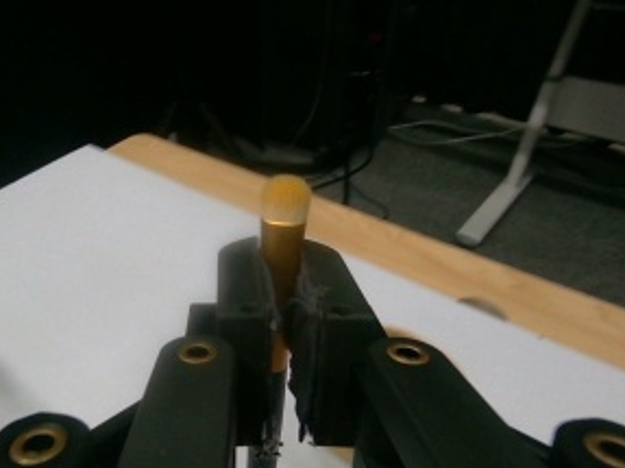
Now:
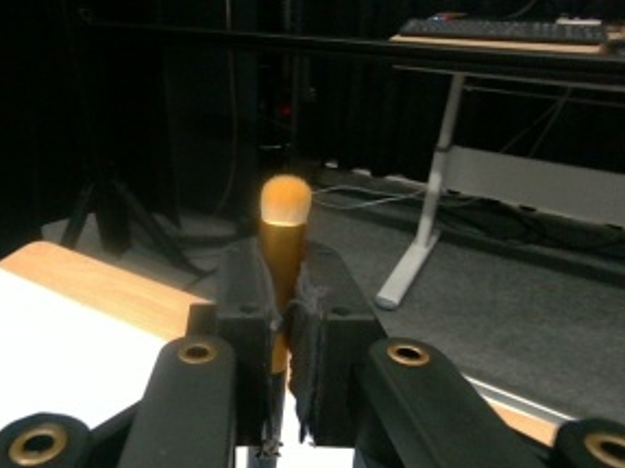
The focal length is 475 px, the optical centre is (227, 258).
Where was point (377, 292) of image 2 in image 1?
[458, 229]
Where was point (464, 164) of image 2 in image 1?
[577, 97]
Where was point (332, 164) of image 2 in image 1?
[419, 98]
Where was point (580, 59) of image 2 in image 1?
out of view
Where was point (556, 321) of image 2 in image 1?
out of view
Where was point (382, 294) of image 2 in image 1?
[463, 231]
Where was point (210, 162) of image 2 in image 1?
[295, 85]
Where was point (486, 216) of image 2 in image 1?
[590, 160]
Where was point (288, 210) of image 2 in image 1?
moved
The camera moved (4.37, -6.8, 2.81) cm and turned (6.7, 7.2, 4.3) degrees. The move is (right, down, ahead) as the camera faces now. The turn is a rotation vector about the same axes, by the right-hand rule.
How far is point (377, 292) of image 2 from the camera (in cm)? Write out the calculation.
Match in image 1: (458, 229)
Lens distortion: small
With the camera's turn undone = (458, 229) rotated by (-6.7, -7.2, -4.3) degrees = (387, 271)
Shift in y = 271 - 292 = -21 px
Pixels from centre = 271 - 258 = 13 px
Depth = (focal length · move down - pixels from centre · move ahead) / shift = (475 · (-6.8) - 13 · 2.81) / (-21) = (-3230 - 36.53) / (-21) = -3266.53 / (-21) = 155.5 cm
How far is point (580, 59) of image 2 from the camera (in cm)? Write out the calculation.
Match in image 1: out of view, so can't triangulate
Depth by eye ≈ 84.4 cm
